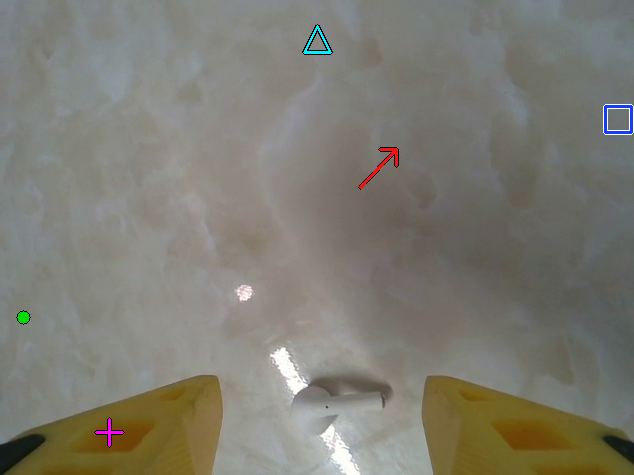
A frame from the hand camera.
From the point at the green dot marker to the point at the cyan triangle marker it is 198mm.
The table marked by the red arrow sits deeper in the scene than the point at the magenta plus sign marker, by 66mm.
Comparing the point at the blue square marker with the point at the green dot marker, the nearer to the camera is the point at the blue square marker.
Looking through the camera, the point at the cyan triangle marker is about 144mm away.
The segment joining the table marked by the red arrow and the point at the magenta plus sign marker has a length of 113mm.
